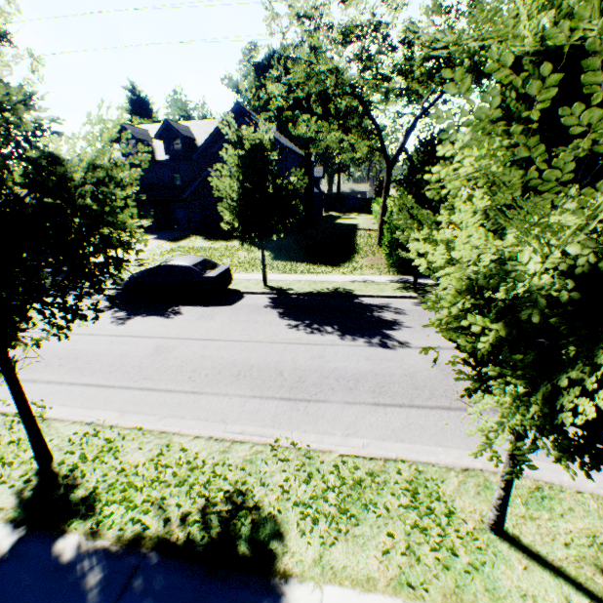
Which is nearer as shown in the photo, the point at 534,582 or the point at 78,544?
the point at 534,582

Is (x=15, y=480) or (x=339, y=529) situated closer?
(x=339, y=529)

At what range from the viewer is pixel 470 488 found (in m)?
4.58

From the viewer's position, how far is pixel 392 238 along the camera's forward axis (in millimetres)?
16766

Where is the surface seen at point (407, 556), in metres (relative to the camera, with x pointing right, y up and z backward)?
(1.29, -3.10, -3.75)

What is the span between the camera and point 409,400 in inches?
266

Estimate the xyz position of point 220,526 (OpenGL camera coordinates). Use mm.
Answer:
(-1097, -3029, -4190)

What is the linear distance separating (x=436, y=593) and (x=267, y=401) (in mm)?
4271

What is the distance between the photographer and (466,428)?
5894 millimetres

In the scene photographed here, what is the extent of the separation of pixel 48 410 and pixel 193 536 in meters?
5.05

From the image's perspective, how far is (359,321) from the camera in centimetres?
1097

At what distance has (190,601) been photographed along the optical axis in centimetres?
342

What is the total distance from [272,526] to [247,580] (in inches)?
25.7

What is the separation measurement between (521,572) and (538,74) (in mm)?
5083

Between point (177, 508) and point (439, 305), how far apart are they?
451 centimetres

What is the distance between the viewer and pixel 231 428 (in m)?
6.13

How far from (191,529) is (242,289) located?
11.4 m

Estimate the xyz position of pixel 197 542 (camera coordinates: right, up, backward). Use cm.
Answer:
(-134, -310, -400)

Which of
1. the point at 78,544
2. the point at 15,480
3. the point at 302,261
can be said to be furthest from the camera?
the point at 302,261

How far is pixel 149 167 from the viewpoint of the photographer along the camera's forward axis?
32.5 metres

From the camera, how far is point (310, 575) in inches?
142

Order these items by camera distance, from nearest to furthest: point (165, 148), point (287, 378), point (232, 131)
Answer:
point (287, 378), point (232, 131), point (165, 148)
